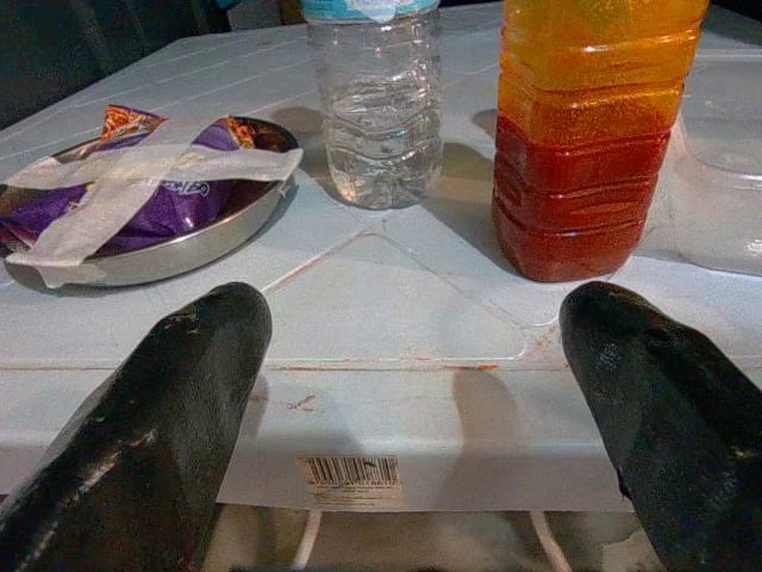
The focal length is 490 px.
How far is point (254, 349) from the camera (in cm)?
9.6
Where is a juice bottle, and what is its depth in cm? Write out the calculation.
Pixel: (588, 132)
Endpoints: (496, 134), (668, 143)
Span in the image = sqrt((668 - 496)^2 + (143 - 134)^2) = 172 px
Physical span: about 5.9 cm
Depth = focal length * physical span / span in the image = 490 * 5.9 / 172 = 16.8 cm
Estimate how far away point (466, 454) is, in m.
0.143
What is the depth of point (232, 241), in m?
0.227
